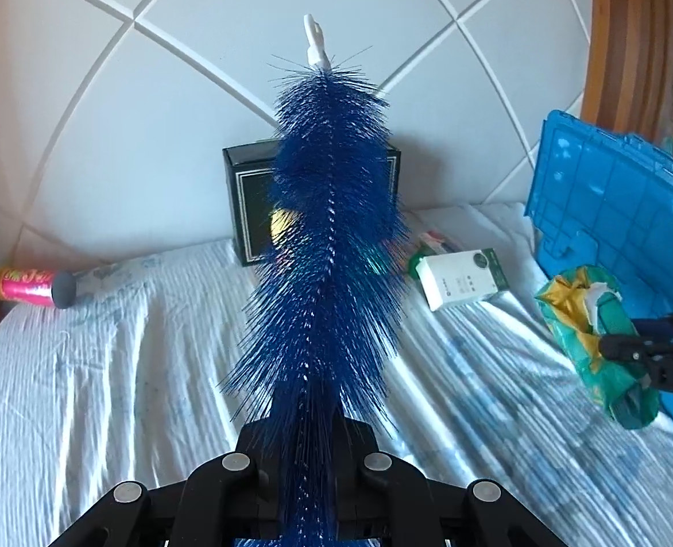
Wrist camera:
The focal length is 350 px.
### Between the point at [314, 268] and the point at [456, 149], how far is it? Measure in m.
0.752 meters

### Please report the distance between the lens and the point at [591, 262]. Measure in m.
Close to 0.438 meters.

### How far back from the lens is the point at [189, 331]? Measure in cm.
That's 46.5 centimeters.

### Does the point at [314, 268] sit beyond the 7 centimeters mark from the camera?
yep

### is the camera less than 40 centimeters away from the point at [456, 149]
nope

